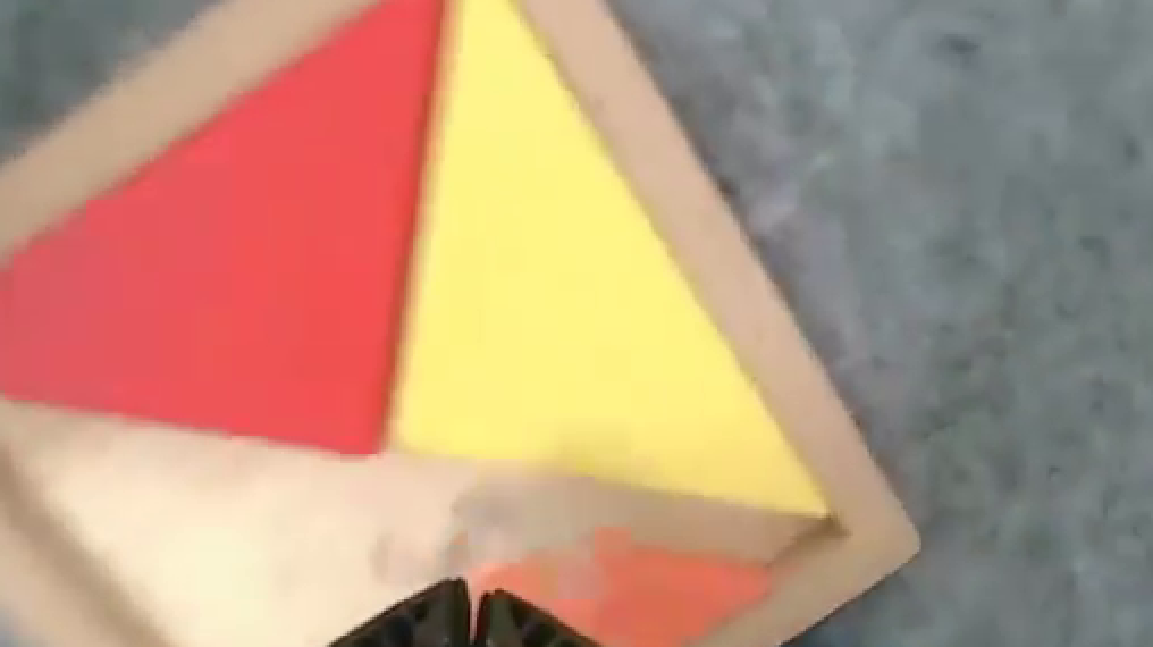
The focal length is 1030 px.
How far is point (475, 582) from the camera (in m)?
0.165
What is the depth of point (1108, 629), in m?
0.183
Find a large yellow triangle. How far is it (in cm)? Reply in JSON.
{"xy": [564, 350], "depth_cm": 15.1}
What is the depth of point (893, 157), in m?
0.157
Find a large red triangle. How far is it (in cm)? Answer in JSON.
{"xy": [221, 293], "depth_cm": 14.3}
